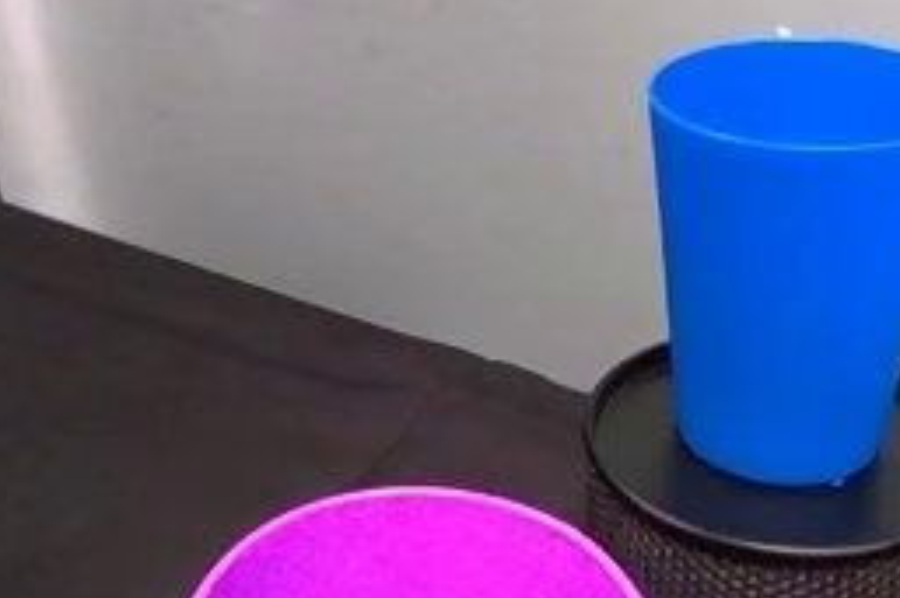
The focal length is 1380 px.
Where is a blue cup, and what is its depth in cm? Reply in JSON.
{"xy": [810, 155], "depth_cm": 24.9}
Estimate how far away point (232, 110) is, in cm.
97.1
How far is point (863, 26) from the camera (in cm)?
67.6
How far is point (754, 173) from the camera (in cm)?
25.6
